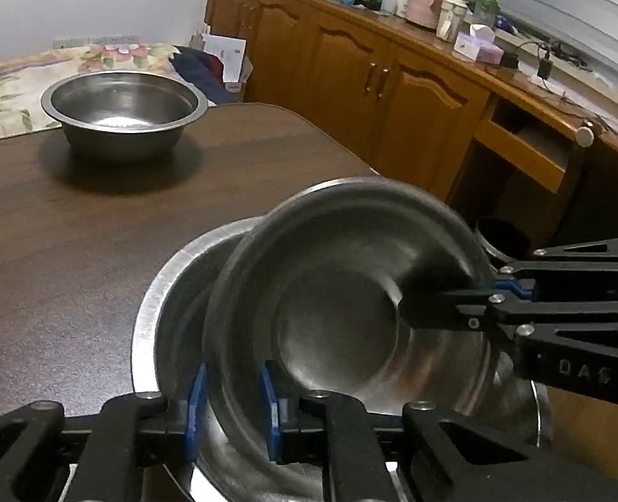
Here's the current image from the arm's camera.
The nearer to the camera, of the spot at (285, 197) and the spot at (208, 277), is the spot at (208, 277).
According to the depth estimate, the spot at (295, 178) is 392 mm from the camera.
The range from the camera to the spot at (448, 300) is 197 mm.
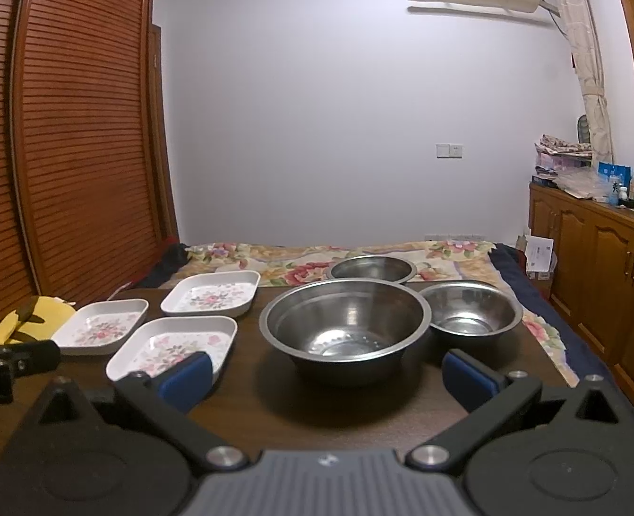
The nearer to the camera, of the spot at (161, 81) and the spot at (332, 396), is the spot at (332, 396).
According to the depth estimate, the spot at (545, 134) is 1910 mm from the camera.
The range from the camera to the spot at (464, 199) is 2163 mm.
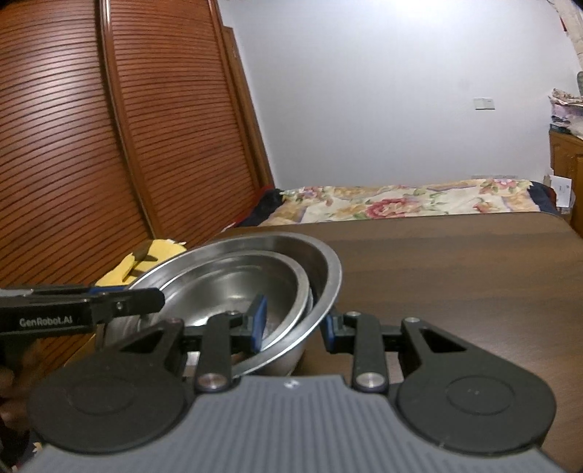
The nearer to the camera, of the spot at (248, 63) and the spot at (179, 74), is the spot at (179, 74).
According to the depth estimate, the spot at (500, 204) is 917 mm from the camera.
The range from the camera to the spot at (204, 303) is 199 mm.
